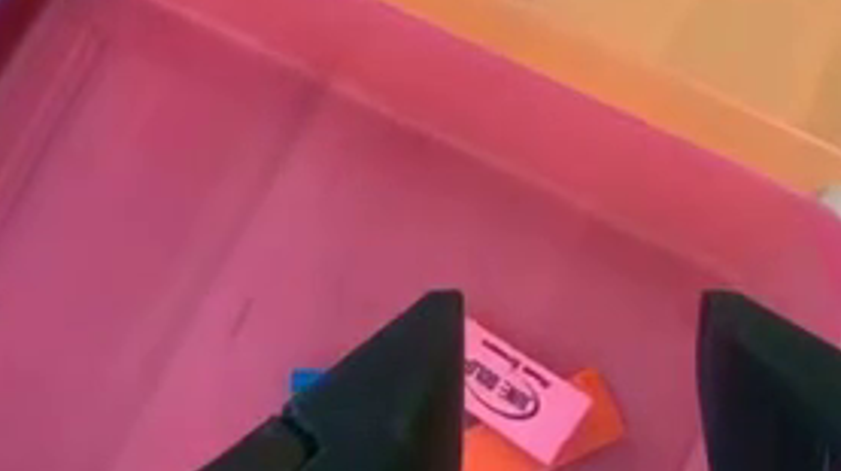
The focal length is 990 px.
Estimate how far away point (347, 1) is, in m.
0.249
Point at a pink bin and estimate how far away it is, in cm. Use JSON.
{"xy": [107, 165], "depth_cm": 29.4}
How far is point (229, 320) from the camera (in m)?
0.282
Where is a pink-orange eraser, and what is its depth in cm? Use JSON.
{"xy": [496, 469], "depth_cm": 26.2}
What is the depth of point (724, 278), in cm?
28.3
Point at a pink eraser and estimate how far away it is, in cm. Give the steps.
Position in the image: (523, 402)
Endpoints: (488, 424), (532, 358)
Size in pixels = sqrt((532 - 488)^2 + (424 - 358)^2) = 79 px
True size ≈ 2.1 cm
Distance from the camera = focal length * true size / size in pixels = 990 * 2.1 / 79 = 26.3 cm
